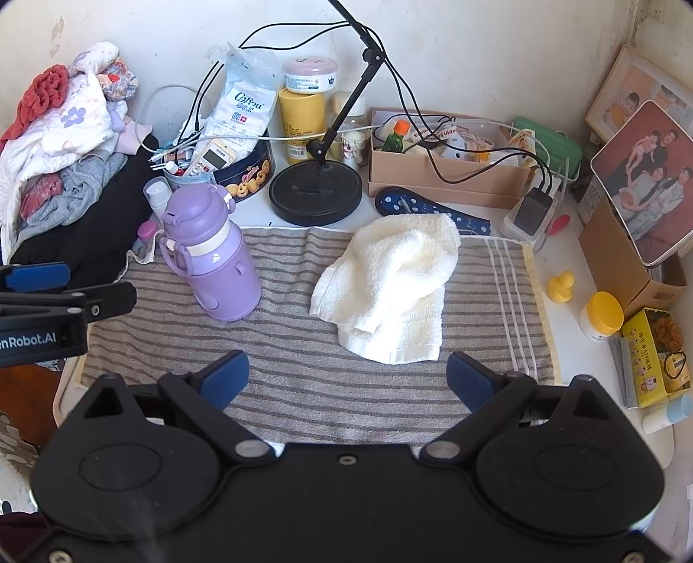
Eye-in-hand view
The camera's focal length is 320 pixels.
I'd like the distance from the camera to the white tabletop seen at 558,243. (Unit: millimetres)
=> Depth: 499 millimetres.
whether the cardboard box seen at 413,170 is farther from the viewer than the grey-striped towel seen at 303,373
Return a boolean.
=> true
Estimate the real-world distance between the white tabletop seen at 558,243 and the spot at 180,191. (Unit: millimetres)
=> About 597 millimetres, straight-line.
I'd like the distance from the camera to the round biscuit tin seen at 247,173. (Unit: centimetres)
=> About 53.5 centimetres.
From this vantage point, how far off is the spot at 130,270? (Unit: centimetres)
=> It's 46.5 centimetres away.
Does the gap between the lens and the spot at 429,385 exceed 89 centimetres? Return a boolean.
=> false
